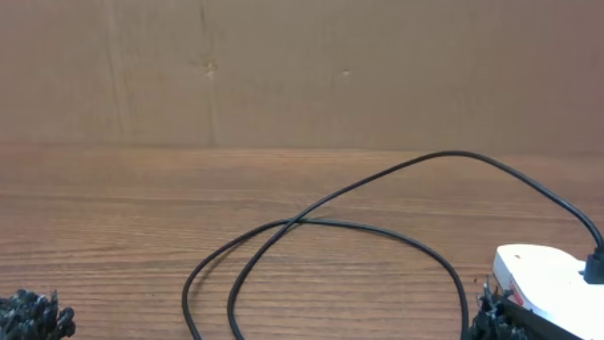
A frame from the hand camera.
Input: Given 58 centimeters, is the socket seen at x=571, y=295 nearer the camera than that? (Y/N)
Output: Y
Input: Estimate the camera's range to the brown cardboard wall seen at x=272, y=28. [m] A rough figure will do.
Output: Roughly 0.58 meters
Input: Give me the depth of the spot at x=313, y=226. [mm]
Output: Roughly 465 millimeters
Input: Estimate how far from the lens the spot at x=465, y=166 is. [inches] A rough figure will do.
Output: Roughly 23 inches
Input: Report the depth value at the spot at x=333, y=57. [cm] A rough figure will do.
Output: Roughly 59 centimeters
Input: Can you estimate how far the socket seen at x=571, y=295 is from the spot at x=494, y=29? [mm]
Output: Roughly 376 millimeters
